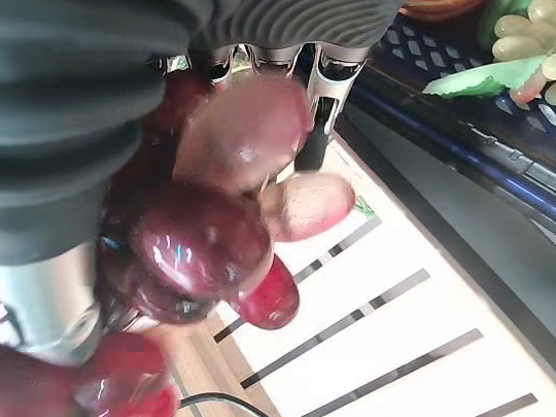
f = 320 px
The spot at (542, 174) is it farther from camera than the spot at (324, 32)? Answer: Yes.
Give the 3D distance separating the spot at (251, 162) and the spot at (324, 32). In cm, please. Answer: 4 cm or so.
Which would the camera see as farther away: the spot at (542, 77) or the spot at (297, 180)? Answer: The spot at (542, 77) sits farther back.
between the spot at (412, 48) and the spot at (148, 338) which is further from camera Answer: The spot at (412, 48) is the farther one.
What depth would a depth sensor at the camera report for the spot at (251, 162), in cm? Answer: It's about 10 cm away.
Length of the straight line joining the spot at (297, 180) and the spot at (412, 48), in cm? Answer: roughly 30 cm
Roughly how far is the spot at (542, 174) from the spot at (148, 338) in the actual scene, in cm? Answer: I get 28 cm.
